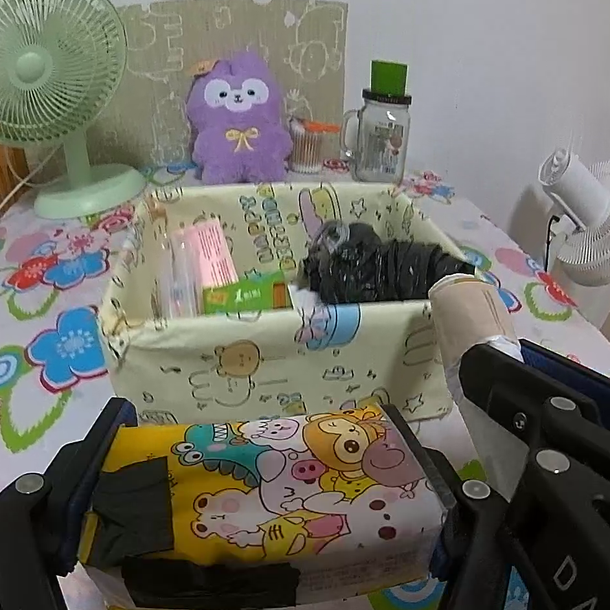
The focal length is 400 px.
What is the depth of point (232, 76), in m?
0.52
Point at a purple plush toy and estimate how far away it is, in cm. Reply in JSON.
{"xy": [239, 121], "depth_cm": 50.6}
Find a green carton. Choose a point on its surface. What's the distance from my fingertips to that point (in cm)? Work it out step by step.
Where the fingertips would meet: pixel (249, 405), depth ≈ 13.1 cm
Green carton: pixel (246, 294), depth ≈ 24.0 cm
Forward = object depth - fingertip depth = 24.0 - 13.1 = 10.9 cm
Right of the fingertips ≈ -0.2 cm
Down from the fingertips ≈ -3.8 cm
Straight-line distance = sqrt(forward^2 + right^2 + down^2) = sqrt(10.9^2 + (-0.2)^2 + (-3.8)^2) = 11.5 cm
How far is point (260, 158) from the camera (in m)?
0.52
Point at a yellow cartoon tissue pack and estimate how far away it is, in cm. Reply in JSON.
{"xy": [279, 489], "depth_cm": 8.0}
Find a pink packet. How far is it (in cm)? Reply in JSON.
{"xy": [210, 263], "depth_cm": 28.2}
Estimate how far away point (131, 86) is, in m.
0.56
